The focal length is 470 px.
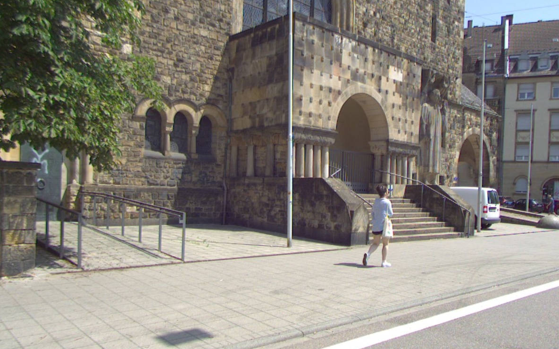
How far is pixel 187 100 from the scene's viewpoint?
1642cm

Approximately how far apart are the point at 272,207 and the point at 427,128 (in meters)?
13.9

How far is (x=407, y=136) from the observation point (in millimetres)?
19072

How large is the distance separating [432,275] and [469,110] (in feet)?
77.9

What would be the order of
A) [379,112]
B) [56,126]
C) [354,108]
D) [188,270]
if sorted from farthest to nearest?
[354,108] → [379,112] → [188,270] → [56,126]

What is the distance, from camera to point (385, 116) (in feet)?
60.0

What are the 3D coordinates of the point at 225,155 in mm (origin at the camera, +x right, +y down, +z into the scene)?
(-2002, -674, 17473)

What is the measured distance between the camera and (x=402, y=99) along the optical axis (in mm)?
18784

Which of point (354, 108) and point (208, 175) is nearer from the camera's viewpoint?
point (208, 175)

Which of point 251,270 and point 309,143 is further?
point 309,143

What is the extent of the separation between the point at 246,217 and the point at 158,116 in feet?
14.9

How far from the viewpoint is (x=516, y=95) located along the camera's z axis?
56695 millimetres

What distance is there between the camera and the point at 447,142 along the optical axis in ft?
92.6

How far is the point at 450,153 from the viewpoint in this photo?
28.5 metres

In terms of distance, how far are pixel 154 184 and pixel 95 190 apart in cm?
205

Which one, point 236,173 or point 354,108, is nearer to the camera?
point 236,173

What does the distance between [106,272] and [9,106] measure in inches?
114

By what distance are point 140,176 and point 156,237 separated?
3505mm

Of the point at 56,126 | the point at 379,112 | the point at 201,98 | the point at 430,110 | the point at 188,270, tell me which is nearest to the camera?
the point at 56,126

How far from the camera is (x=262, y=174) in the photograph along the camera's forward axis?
54.4ft

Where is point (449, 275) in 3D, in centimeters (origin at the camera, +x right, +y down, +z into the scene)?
(321, 184, 883)

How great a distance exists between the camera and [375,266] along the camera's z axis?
9.45 metres

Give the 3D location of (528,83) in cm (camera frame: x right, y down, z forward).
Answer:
(2950, -1030, 5636)
